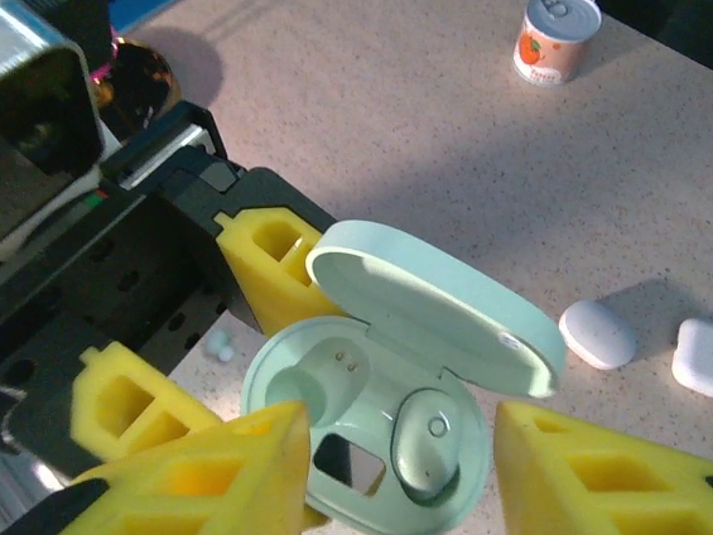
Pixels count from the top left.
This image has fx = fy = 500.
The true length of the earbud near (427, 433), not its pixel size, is 23 mm.
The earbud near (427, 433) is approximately 15 mm in width.
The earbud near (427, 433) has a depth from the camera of 108 mm.
